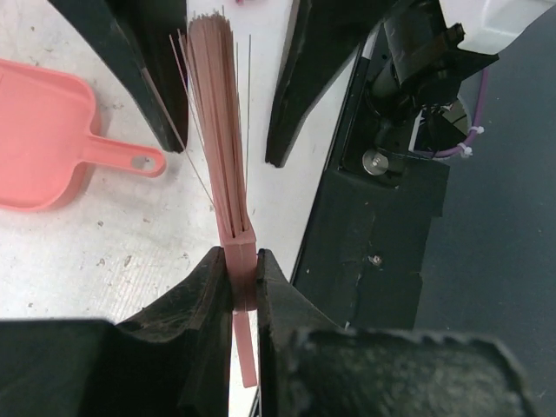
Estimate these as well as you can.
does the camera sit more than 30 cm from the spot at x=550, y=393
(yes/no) Yes.
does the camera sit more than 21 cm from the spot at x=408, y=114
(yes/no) Yes.
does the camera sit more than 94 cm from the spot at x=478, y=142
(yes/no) No.
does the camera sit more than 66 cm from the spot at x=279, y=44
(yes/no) No.
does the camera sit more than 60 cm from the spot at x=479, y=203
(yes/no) No.
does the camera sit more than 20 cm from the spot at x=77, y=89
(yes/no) Yes.
